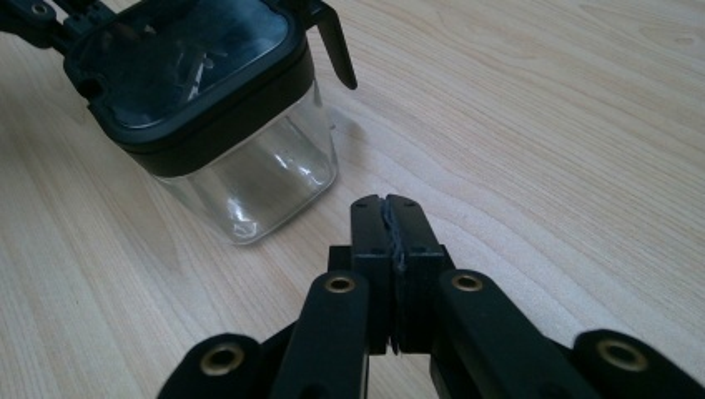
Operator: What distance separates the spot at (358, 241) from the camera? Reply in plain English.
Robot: The depth at the spot at (358, 241) is 84mm.
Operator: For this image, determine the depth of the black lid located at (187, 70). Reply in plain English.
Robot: The depth at the black lid located at (187, 70) is 118mm.
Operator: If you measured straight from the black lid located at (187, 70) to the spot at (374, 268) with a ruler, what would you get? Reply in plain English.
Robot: The distance of the black lid located at (187, 70) from the spot at (374, 268) is about 91mm.
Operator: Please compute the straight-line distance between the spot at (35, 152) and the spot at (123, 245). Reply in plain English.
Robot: The actual distance between the spot at (35, 152) and the spot at (123, 245) is close to 110mm.
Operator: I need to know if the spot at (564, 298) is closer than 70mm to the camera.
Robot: No.
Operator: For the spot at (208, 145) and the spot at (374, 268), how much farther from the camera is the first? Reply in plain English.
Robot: The depth of the spot at (208, 145) exceeds that of the spot at (374, 268) by 39mm.
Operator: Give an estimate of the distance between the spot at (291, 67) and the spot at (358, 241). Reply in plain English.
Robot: The straight-line distance between the spot at (291, 67) and the spot at (358, 241) is 68mm.
